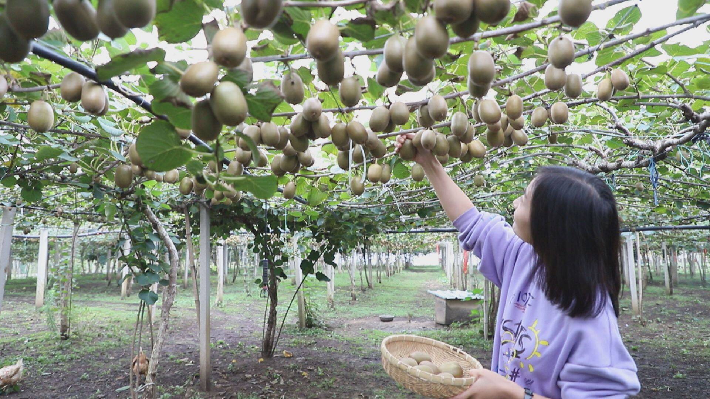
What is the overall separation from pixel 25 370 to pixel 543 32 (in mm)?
6910

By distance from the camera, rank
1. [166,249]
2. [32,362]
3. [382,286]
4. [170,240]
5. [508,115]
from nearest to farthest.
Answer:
[508,115] < [170,240] < [166,249] < [32,362] < [382,286]

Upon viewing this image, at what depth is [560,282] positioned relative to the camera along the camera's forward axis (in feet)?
4.26

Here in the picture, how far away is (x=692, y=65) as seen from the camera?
5.42ft

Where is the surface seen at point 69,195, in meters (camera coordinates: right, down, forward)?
(-2.65, -0.04, 4.04)

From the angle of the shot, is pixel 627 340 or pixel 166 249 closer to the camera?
pixel 166 249

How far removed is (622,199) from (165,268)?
534 centimetres

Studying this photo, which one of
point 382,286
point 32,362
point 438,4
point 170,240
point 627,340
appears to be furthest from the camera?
point 382,286

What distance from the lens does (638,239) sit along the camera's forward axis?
9.81m

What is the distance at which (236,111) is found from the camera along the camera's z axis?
0.61 m

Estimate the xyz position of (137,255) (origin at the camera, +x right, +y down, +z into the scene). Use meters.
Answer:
(-1.73, 0.45, 3.47)

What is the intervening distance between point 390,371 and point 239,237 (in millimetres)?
14212

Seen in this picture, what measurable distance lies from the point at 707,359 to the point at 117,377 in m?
8.33

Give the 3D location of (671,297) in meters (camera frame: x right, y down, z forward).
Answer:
(10.68, 3.32, 14.71)

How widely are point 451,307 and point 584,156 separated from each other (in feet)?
22.1

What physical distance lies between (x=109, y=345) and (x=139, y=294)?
4.95 m

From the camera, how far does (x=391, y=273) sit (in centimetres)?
2711

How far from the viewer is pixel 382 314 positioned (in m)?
11.1

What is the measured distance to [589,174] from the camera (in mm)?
1424

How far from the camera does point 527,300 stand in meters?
1.48

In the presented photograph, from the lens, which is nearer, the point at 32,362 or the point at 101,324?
the point at 32,362

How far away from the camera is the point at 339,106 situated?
3.37ft
